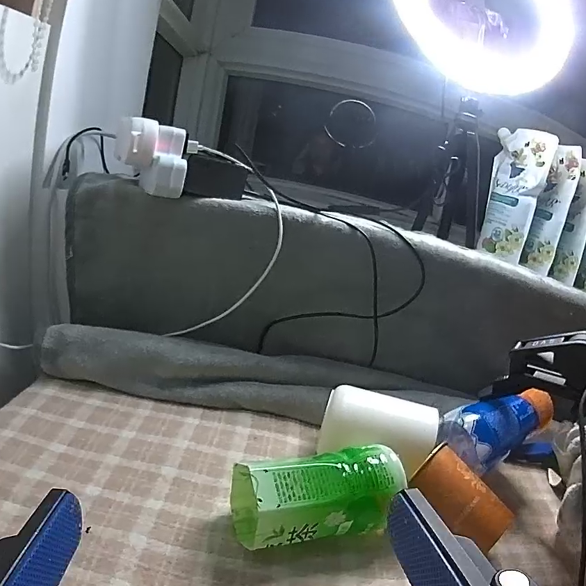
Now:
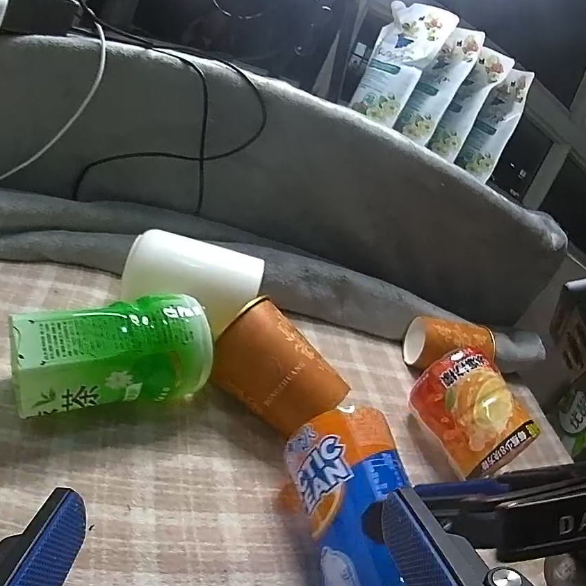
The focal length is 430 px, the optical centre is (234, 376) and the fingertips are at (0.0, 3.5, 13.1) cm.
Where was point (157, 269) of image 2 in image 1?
[352, 421]
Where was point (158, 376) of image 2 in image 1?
[366, 514]
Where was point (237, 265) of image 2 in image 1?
[418, 415]
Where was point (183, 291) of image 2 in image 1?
[378, 441]
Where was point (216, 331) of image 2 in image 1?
[409, 475]
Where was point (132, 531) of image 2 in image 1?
out of view
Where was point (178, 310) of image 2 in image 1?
[380, 459]
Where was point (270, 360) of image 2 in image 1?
[452, 496]
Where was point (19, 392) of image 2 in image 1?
[242, 527]
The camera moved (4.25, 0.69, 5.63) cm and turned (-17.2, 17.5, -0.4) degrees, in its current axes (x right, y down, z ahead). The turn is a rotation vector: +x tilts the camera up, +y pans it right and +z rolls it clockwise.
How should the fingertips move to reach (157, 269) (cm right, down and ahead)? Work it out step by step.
In image 1: (352, 421)
Lens distortion: too large to triangulate
Depth by eye ≈ 28.3 cm
Right of the camera ≈ -5.3 cm
Down from the camera ≈ -7.3 cm
Offset = (right, down, depth) − fingertips = (-5.3, -7.3, 28.3) − (0.0, 3.5, 13.1) = (-5.3, -10.8, 15.2) cm
Between the fingers? no
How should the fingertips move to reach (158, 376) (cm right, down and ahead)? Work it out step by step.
In image 1: (366, 514)
Lens distortion: too large to triangulate
Depth by eye ≈ 23.6 cm
Right of the camera = (x − centre x) × depth / focal length = (158 − 234) × 23.6 / 430 = -4.2 cm
Down from the camera = (y − centre y) × depth / focal length = (376 − 376) × 23.6 / 430 = 0.0 cm
Offset = (right, down, depth) − fingertips = (-4.2, 0.0, 23.6) − (0.0, 3.5, 13.1) = (-4.2, -3.5, 10.5) cm
Between the fingers? no
